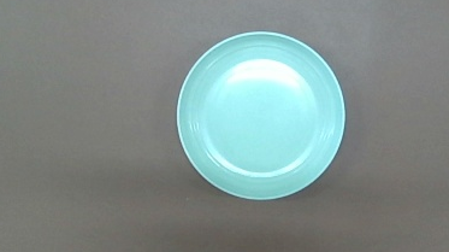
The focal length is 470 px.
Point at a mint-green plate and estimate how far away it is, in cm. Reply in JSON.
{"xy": [261, 111], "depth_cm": 56.9}
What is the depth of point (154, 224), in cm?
59.3
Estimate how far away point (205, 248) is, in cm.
59.4
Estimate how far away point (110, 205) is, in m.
0.592
